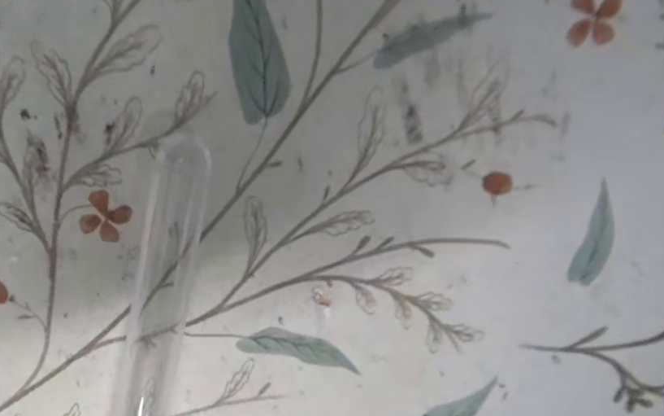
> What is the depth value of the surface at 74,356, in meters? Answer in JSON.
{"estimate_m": 0.127}
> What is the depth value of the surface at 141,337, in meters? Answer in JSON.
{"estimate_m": 0.132}
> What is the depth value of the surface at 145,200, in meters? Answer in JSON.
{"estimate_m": 0.129}
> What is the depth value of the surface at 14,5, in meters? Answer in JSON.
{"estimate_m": 0.115}
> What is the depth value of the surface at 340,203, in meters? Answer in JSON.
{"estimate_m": 0.147}
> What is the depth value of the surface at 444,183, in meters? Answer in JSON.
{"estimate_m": 0.157}
